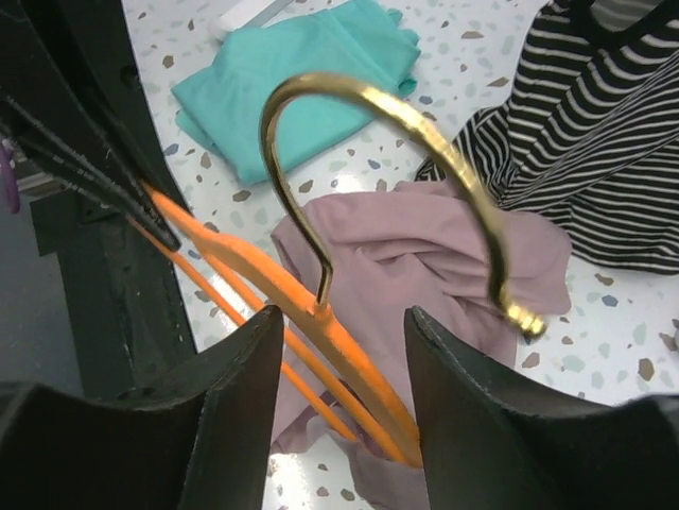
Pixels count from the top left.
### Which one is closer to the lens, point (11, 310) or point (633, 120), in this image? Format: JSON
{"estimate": "point (633, 120)"}

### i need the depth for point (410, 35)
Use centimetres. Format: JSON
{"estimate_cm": 47.4}

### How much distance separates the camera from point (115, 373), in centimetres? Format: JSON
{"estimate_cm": 40.1}

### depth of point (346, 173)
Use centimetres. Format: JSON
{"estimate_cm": 46.1}

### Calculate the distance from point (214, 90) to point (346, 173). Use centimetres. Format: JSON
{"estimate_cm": 16.8}

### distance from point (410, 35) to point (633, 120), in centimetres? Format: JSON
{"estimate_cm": 29.1}

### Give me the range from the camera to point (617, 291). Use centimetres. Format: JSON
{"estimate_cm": 42.2}

